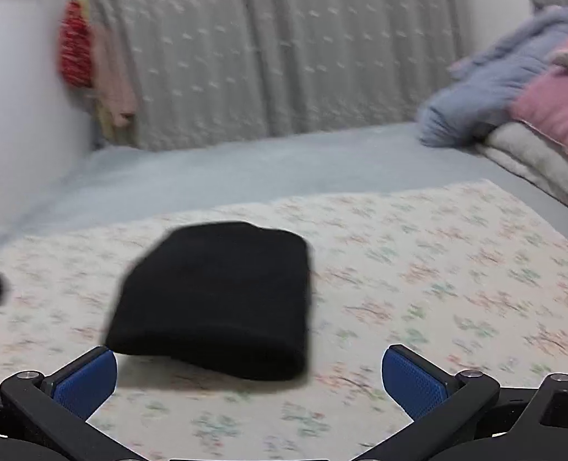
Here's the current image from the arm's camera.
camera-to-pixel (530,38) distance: 109.5 cm
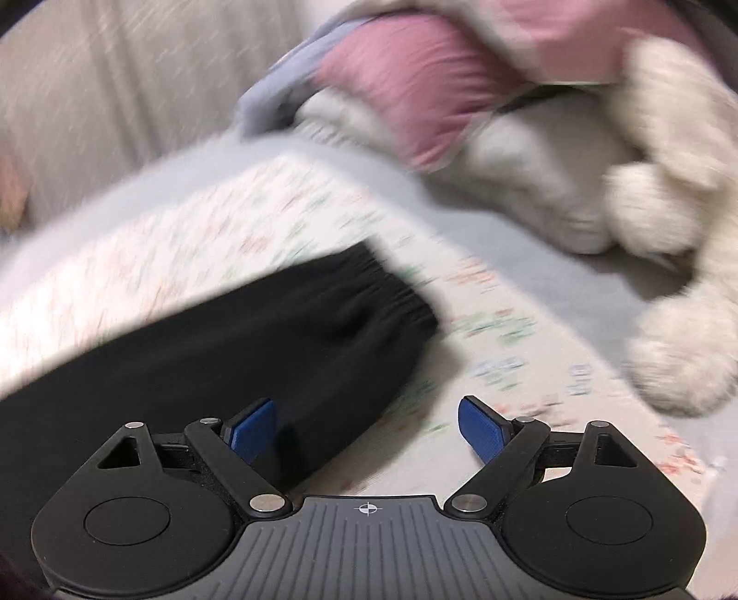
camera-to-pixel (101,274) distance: 38.5 cm
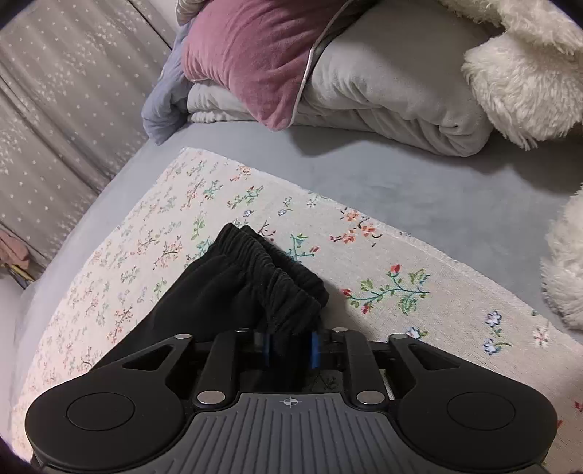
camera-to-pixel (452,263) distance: 12.6 cm
